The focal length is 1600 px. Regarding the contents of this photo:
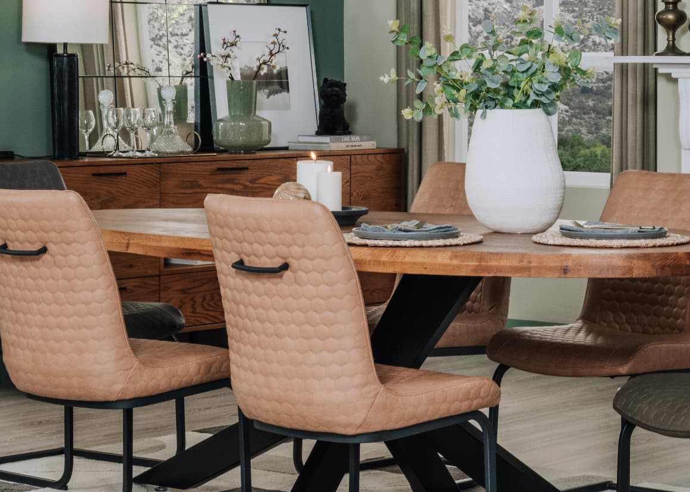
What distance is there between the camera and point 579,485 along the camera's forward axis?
452 cm

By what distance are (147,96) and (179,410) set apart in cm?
250

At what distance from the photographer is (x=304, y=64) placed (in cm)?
752

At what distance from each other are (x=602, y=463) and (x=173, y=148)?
2.72 m

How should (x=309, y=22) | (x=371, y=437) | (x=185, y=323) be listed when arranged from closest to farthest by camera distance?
1. (x=371, y=437)
2. (x=185, y=323)
3. (x=309, y=22)

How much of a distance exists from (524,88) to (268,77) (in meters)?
3.71

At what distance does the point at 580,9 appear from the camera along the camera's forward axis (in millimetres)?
7044

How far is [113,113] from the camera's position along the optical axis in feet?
21.8

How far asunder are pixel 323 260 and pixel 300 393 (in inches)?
11.6

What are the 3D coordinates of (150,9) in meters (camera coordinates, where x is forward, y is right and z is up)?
(6.94, -0.84, 1.02)

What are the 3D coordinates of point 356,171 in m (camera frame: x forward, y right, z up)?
(7.28, 0.05, 0.34)

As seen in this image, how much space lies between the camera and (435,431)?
403 cm

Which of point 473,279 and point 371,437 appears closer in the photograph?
point 371,437

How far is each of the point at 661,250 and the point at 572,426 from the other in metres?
2.17

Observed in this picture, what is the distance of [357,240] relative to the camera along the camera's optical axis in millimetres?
3512

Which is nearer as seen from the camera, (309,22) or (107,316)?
(107,316)

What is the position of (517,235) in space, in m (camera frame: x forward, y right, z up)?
(3.77, 0.41, 0.03)

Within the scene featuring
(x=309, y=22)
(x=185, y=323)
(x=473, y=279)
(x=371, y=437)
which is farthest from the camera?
(x=309, y=22)

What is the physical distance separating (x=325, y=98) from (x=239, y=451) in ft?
11.3

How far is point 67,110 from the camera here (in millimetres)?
6349

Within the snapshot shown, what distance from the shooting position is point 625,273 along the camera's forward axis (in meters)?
3.26

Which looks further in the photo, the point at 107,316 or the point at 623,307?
the point at 623,307

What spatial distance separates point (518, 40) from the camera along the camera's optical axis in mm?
3862
